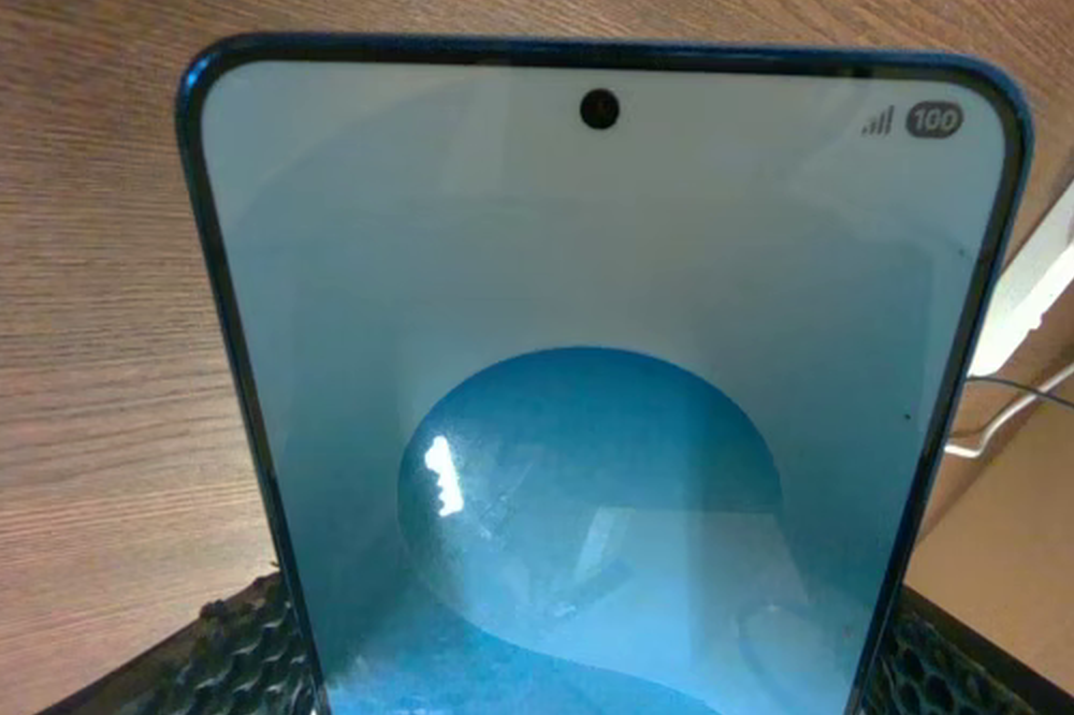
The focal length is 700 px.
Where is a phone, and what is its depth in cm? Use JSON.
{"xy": [604, 265], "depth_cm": 6.0}
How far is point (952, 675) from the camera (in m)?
0.07
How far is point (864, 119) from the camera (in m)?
0.05
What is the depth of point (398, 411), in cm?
6.8
